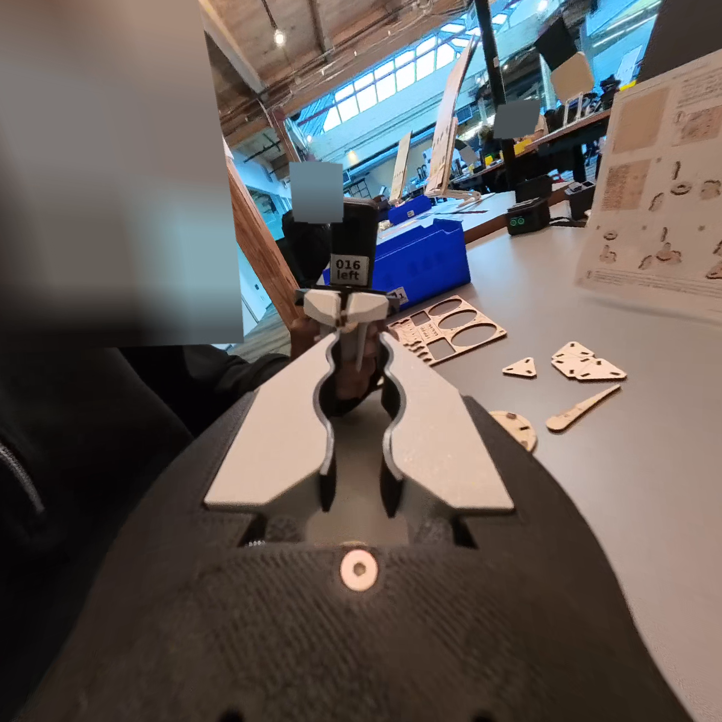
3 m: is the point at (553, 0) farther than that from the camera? Yep.
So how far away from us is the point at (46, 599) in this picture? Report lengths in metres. Maybe 0.18 m.
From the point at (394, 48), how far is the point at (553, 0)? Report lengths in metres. I'd say 2.68 m.
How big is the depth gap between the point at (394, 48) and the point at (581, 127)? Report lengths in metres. I'd say 2.75 m.
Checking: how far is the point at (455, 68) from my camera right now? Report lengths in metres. Approximately 1.14 m.
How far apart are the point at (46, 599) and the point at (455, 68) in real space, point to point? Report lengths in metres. They're about 1.66 m apart.
